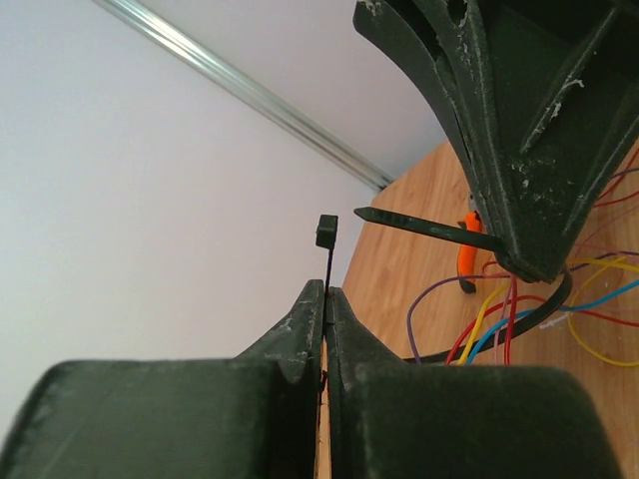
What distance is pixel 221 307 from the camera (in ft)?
1.994

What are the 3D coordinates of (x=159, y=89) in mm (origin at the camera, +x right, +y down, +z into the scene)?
(-302, -279, 702)

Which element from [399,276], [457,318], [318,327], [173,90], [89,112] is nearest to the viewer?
[318,327]

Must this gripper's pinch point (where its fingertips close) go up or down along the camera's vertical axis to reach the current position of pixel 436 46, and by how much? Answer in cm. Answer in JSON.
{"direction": "up", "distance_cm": 8.6}

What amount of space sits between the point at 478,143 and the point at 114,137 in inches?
26.10

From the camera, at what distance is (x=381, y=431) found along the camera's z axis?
0.031 metres

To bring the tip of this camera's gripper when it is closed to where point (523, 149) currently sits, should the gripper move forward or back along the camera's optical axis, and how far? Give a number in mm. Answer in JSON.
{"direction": "back", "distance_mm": 39}

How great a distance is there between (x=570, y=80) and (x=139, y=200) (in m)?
0.621

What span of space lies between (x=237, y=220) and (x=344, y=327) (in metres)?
0.602

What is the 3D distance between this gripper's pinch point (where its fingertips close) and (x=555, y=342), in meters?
0.205

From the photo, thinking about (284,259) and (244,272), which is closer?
(244,272)

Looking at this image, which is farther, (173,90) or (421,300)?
(173,90)

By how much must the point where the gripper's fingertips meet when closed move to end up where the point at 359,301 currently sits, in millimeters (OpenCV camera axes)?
(53, 70, 442)

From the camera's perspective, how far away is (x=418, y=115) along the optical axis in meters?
0.700

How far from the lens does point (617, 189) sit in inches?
11.41

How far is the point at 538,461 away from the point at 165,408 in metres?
0.030

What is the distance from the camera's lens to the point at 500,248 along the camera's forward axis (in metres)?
0.110

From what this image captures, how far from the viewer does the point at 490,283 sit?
35.8 centimetres

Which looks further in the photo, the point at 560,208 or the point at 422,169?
the point at 422,169

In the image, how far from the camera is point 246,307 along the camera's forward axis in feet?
2.053

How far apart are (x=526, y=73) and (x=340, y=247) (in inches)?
25.19

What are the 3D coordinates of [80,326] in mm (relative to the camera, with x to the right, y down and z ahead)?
(-327, 112, 515)

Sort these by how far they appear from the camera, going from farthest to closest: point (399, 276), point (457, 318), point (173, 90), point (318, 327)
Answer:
point (173, 90), point (399, 276), point (457, 318), point (318, 327)

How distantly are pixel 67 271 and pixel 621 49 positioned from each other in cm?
61.7

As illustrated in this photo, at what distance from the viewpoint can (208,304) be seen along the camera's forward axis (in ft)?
1.972

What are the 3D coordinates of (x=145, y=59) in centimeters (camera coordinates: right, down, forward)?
(-33.2, -33.9, 71.1)

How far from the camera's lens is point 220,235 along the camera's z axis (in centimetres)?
65.2
